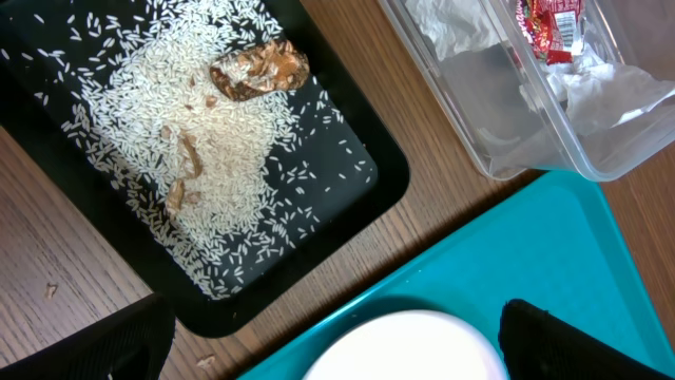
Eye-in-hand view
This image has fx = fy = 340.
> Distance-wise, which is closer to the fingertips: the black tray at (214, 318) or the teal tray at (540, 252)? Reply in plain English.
Between the black tray at (214, 318) and the teal tray at (540, 252), the closer to the fingers is the black tray.
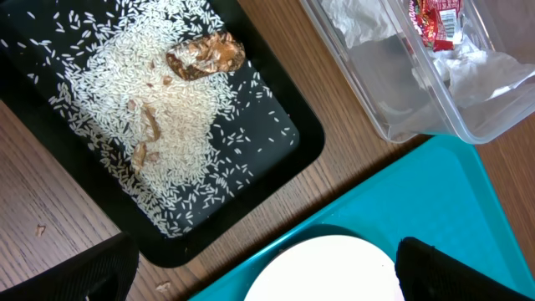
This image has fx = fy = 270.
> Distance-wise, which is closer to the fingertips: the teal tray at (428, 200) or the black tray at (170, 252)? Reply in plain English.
Between the teal tray at (428, 200) and the black tray at (170, 252), the closer to the fingers is the black tray.
